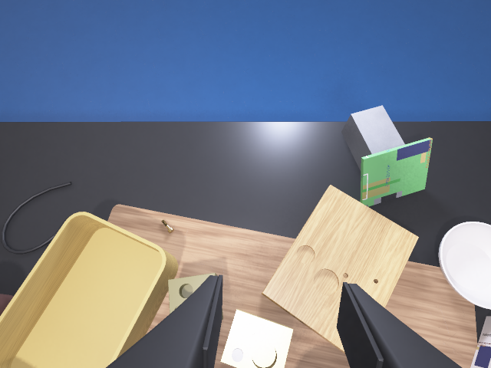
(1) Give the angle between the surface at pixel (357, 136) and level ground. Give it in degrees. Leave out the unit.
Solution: 89
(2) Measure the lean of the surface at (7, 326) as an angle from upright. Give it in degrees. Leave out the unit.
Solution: 0
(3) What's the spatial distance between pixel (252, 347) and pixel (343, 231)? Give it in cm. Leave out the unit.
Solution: 21
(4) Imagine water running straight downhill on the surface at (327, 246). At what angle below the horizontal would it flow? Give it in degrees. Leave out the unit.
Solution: 0
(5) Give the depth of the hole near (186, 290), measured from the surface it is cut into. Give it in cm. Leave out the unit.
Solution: 2
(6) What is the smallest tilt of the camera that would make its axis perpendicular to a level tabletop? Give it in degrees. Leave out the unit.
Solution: 22
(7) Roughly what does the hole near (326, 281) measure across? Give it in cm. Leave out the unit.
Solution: 4
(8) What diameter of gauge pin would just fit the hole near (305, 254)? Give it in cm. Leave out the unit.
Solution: 3
